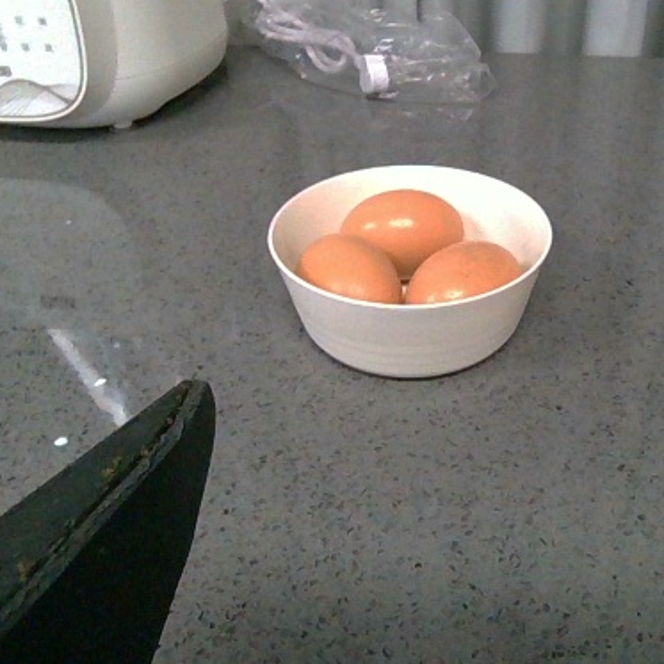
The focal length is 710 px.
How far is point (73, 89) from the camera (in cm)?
46.0
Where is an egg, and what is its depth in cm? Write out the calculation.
Location: (472, 267)
Opposite edges: (410, 280), (514, 259)
Size in the image = √((514 - 410)² + (280 - 259)²) = 106 px
Physical size ≈ 4.3 cm
Distance = focal length · physical size / size in the image = 710 · 4.3 / 106 = 28.8 cm
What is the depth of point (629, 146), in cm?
50.1
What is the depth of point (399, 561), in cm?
21.5
